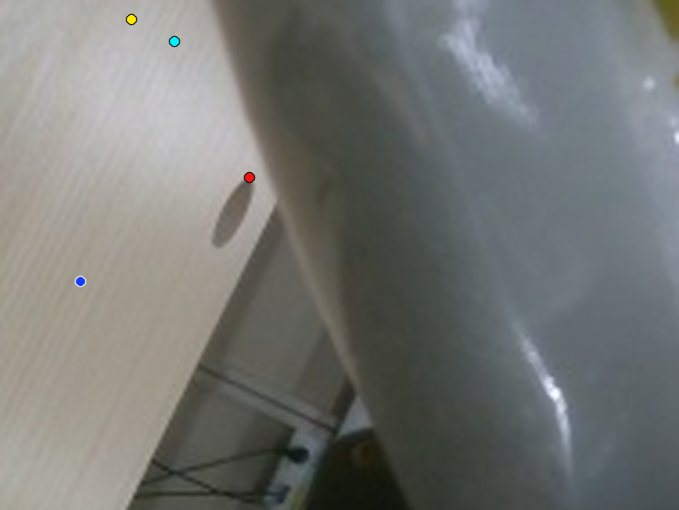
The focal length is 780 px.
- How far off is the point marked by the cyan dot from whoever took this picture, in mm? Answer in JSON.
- {"value_mm": 357}
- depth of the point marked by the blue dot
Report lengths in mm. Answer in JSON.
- {"value_mm": 391}
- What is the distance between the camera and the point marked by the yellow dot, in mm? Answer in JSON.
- {"value_mm": 317}
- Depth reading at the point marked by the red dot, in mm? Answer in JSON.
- {"value_mm": 548}
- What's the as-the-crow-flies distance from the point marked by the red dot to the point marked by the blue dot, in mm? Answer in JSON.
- {"value_mm": 180}
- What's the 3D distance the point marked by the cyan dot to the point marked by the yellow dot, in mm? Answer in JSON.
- {"value_mm": 40}
